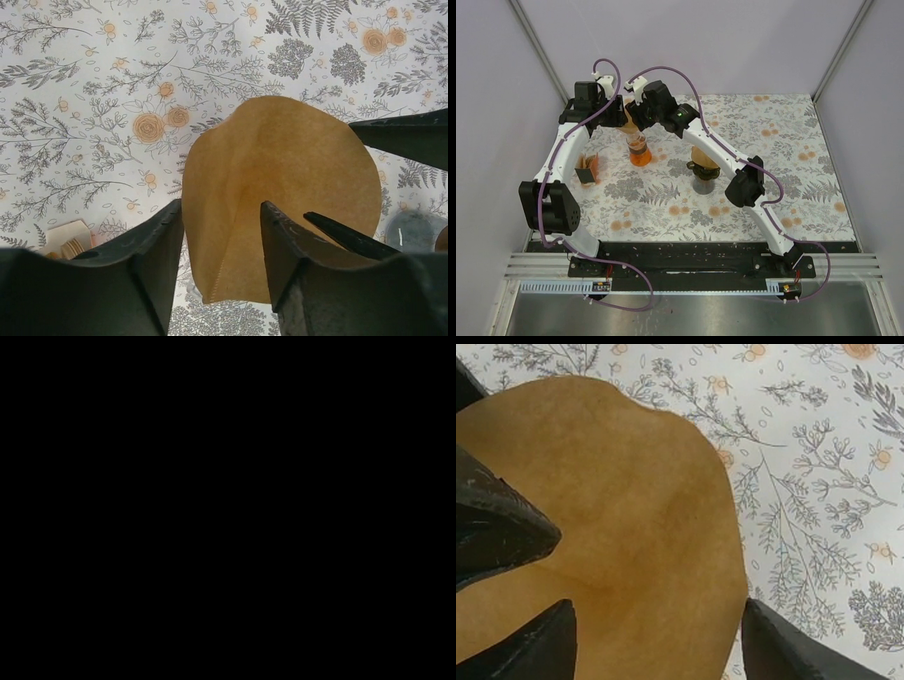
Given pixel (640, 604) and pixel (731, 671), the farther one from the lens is pixel (731, 671).
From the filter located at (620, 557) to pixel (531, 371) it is 294 millimeters.
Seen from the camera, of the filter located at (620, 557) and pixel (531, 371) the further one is pixel (531, 371).
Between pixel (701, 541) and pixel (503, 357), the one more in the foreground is pixel (701, 541).
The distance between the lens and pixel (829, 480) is 406 millimeters.
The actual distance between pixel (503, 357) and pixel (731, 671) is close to 314 millimeters.
